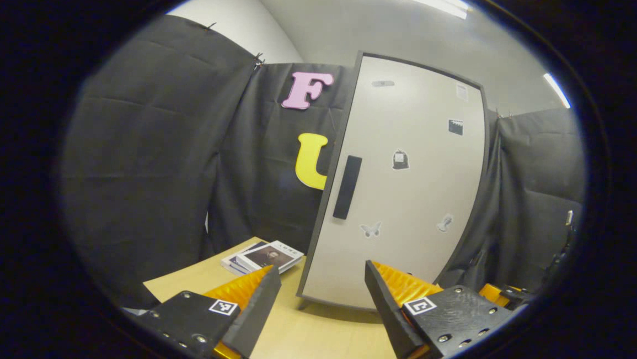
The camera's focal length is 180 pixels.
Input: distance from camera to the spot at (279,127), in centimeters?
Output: Estimated at 104.9 cm.
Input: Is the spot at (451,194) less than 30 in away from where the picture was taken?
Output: Yes.
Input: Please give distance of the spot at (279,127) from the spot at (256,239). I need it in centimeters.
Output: That's roughly 82.9 cm.
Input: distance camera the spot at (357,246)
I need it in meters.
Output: I'd say 0.397 m.
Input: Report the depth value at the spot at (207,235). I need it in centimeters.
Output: 101.7 cm.
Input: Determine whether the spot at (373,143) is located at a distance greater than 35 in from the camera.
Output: No.
